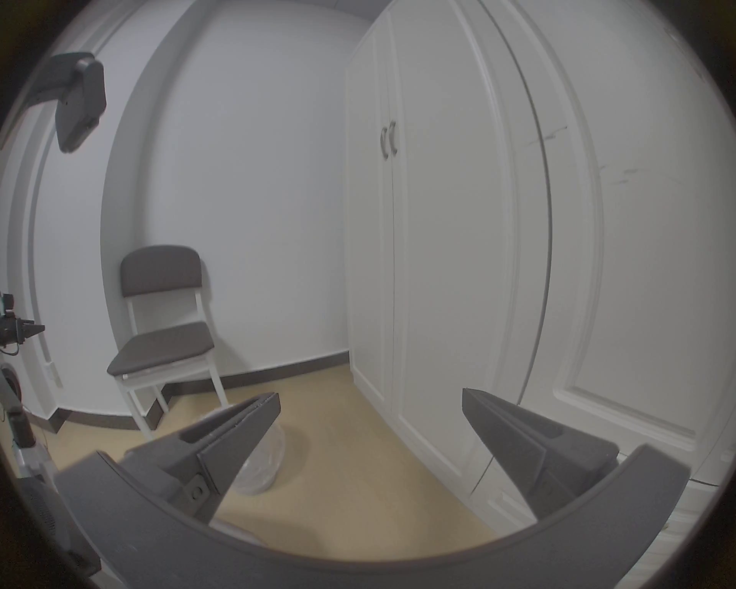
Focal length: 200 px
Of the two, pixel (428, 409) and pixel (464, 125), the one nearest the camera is pixel (464, 125).
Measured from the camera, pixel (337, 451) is 63.3 centimeters away.
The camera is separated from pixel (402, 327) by 57.5 centimeters.
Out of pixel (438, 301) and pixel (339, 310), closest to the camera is pixel (438, 301).
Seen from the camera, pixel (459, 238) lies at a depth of 36.5 centimeters.
